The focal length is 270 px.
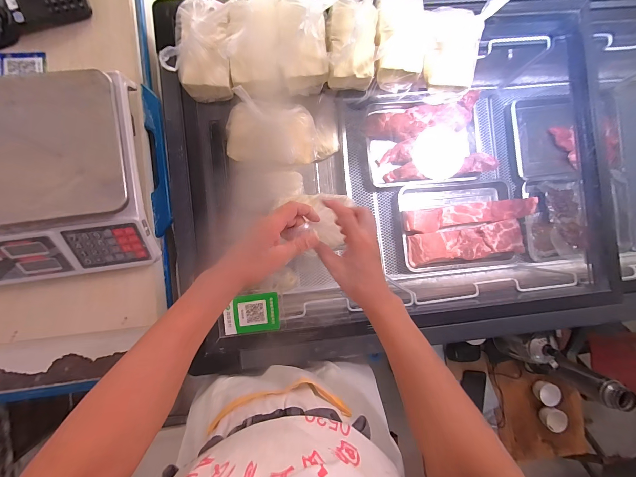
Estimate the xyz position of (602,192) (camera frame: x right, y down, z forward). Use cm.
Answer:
(69.6, -11.2, 66.3)

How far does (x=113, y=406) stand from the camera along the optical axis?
27.5 cm

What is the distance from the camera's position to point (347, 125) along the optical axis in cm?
99.8

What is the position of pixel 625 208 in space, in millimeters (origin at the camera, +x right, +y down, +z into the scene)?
(1165, -112, 1028)

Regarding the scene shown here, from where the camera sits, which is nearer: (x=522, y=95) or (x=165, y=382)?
(x=165, y=382)

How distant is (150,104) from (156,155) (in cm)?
10.6

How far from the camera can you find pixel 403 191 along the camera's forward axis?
36.28 inches

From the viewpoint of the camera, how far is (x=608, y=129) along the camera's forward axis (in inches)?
37.97

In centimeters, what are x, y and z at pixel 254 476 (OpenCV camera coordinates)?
(-6.7, 25.1, 28.5)

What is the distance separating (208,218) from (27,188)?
275 millimetres

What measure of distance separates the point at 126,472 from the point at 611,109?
5.137 ft

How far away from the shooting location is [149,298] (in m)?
0.525

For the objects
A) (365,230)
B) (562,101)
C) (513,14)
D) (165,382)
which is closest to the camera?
(165,382)

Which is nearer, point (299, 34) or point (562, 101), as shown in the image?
point (299, 34)

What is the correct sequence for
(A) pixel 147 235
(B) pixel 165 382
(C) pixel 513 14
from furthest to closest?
(C) pixel 513 14
(A) pixel 147 235
(B) pixel 165 382

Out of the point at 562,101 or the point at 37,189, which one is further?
the point at 562,101

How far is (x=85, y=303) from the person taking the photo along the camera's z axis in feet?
1.660

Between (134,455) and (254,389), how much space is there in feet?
0.693

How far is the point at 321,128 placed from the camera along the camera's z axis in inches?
29.46

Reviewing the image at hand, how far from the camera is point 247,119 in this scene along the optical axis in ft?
1.833

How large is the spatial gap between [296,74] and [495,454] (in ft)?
2.227

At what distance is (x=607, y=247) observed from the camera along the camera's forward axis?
65.6 cm

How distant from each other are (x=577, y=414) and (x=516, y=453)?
0.884 feet
